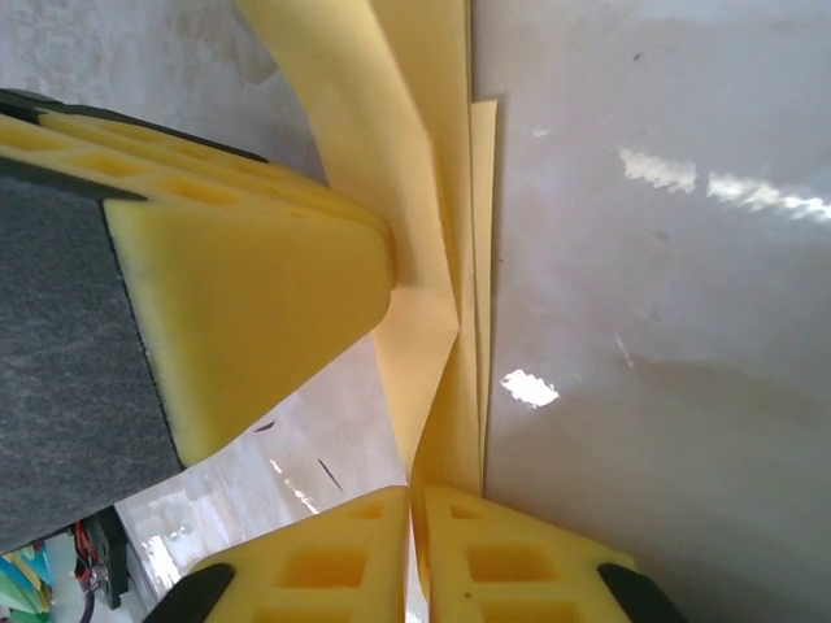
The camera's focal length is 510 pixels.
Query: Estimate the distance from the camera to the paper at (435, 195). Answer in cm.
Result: around 8.0 cm
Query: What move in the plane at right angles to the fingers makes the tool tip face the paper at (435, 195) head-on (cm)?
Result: right: 0.2 cm, up: 5.5 cm
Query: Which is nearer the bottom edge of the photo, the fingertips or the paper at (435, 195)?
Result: the fingertips
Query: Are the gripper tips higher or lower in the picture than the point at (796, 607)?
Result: higher
